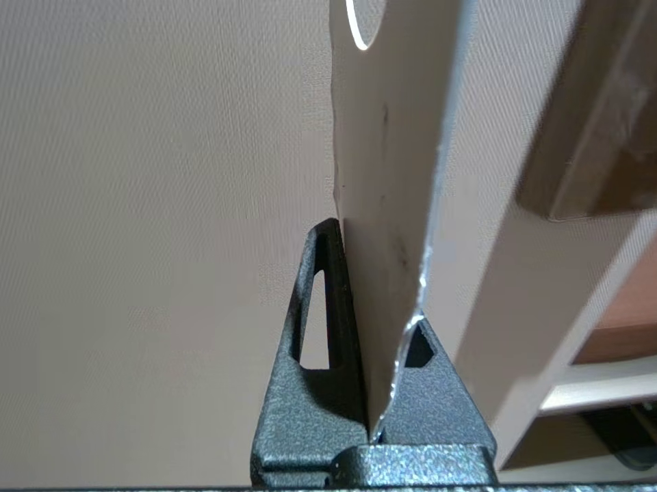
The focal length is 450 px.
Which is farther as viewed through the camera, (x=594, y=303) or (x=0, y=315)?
(x=594, y=303)

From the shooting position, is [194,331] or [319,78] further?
[194,331]

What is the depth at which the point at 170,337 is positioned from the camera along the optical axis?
237mm

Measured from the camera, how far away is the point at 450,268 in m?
0.25

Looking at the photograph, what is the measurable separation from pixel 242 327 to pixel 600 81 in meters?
0.20

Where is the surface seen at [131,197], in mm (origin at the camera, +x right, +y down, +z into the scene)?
(-81, -20, 179)

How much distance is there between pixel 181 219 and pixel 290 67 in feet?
0.26

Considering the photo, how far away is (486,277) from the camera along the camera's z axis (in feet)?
0.85

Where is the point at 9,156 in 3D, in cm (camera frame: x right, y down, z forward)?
(-11.8, -3.3, 15.7)

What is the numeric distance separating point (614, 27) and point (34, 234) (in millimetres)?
233

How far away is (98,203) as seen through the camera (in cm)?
17.7

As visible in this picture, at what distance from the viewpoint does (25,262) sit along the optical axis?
187 mm

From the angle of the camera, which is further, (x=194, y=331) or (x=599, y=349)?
(x=599, y=349)

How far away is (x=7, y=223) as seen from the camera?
0.569ft

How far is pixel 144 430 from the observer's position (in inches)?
11.33

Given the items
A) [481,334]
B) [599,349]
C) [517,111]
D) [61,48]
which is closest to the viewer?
[61,48]

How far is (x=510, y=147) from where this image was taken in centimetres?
20.2

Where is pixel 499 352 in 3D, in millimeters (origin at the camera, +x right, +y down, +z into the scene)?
(120, 76, 316)

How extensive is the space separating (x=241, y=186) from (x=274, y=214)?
2.1 cm

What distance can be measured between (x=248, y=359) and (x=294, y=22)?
0.614ft

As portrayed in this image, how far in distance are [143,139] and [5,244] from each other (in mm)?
79

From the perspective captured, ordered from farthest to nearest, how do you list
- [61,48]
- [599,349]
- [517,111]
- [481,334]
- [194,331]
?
1. [599,349]
2. [481,334]
3. [194,331]
4. [517,111]
5. [61,48]

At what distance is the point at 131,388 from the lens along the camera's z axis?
25.7 cm
